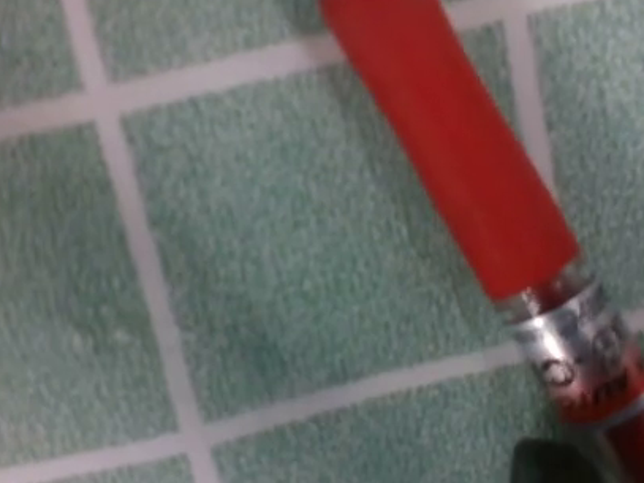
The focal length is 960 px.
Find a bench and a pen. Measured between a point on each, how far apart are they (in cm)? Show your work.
Bench: at (19, 323), depth ~ 10.5 cm
Pen: at (462, 163), depth ~ 9.8 cm
Offset across the image ~ 5.0 cm
Depth offset = 10.5 - 9.8 = 0.7 cm
Straight-line distance = sqrt(offset across the image**2 + depth offset**2) = sqrt(5.0**2 + 0.7**2) = 5.0 cm
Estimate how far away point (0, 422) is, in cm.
10.7
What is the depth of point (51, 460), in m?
0.108
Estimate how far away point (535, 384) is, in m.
0.110
